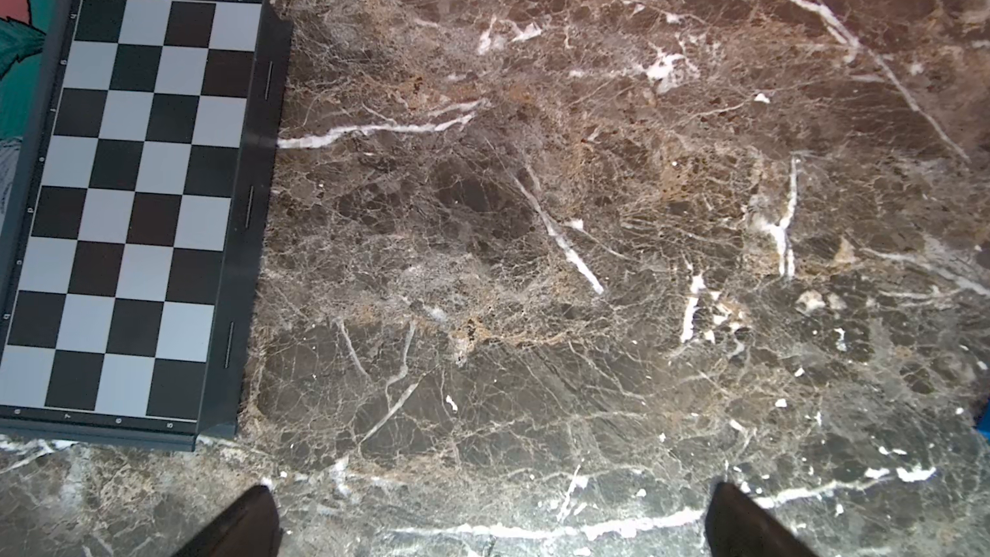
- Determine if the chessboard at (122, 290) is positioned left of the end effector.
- Yep.
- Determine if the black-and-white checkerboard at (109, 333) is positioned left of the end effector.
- Yep.
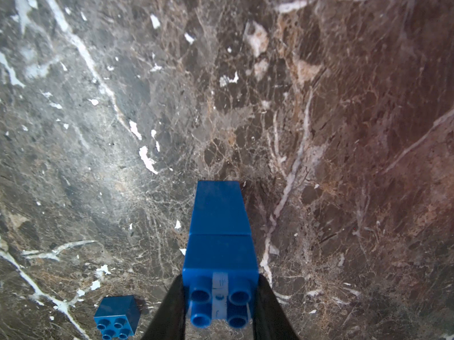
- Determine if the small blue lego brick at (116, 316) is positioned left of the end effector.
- Yep.
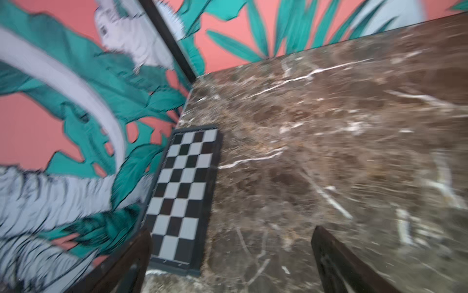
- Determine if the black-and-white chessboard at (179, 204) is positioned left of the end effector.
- Yep.
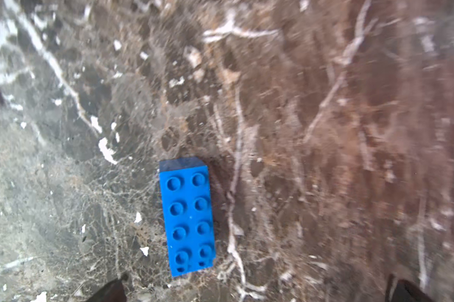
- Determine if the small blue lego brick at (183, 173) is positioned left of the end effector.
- Yep.
